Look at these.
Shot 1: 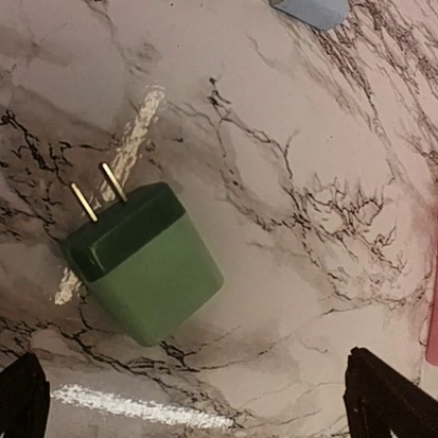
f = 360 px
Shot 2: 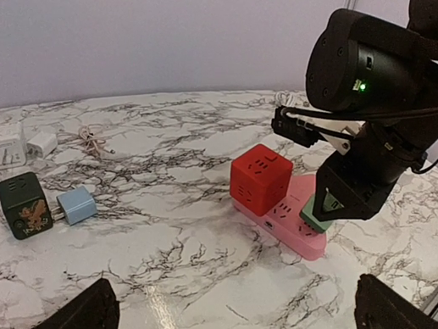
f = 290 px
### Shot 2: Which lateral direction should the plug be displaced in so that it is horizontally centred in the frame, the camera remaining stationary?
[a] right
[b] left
[a]

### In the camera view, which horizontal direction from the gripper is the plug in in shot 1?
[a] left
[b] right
[a]

